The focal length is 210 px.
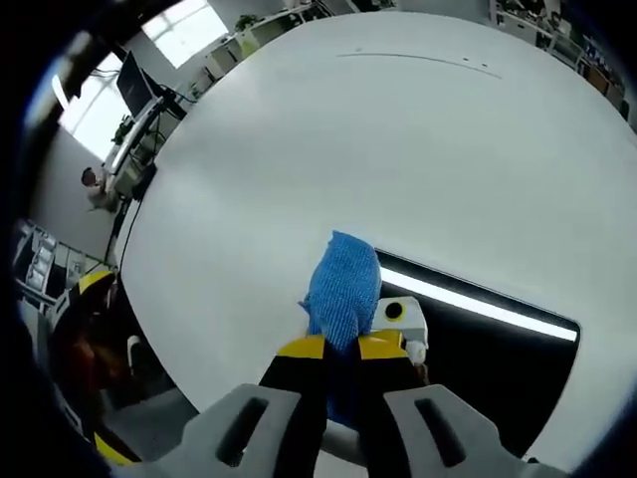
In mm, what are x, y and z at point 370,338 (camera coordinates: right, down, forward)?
(20, 47, 94)

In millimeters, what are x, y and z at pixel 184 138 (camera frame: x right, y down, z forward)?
(-341, -241, 358)

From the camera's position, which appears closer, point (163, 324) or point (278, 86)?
point (163, 324)

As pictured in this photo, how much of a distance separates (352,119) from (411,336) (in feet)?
0.710

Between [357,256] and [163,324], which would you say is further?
[163,324]

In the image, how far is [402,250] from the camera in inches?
5.70

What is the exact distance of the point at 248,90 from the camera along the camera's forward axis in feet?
1.100

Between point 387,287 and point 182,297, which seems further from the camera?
point 182,297

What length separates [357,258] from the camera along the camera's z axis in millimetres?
117

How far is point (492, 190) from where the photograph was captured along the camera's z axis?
0.137 meters

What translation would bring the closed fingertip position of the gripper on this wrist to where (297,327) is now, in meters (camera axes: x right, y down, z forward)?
(-0.037, 0.009, 0.021)

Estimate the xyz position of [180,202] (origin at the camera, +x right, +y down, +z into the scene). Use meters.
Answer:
(-0.229, -0.060, 0.257)

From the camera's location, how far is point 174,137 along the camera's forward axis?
15.94 inches

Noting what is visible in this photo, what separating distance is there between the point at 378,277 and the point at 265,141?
0.218 meters

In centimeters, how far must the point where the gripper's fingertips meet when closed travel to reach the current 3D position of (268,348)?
7.2

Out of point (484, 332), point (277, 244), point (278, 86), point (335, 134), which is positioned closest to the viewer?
point (484, 332)

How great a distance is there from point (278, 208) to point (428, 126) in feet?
0.572

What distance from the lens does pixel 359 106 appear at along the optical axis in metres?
0.213

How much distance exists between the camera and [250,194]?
20.9 centimetres

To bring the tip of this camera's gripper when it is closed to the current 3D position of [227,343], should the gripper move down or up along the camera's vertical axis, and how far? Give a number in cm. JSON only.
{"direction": "down", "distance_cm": 3.8}

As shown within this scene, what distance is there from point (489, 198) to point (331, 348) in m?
0.164

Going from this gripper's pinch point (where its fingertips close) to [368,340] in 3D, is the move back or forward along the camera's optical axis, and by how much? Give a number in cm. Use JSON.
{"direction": "back", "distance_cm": 3.5}

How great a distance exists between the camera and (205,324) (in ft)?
0.569

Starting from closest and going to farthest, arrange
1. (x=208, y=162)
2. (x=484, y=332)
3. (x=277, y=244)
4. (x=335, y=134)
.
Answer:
1. (x=484, y=332)
2. (x=277, y=244)
3. (x=335, y=134)
4. (x=208, y=162)

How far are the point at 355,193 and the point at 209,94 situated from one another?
0.641 meters

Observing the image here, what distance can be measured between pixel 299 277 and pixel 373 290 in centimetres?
6.8

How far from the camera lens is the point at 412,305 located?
118 mm
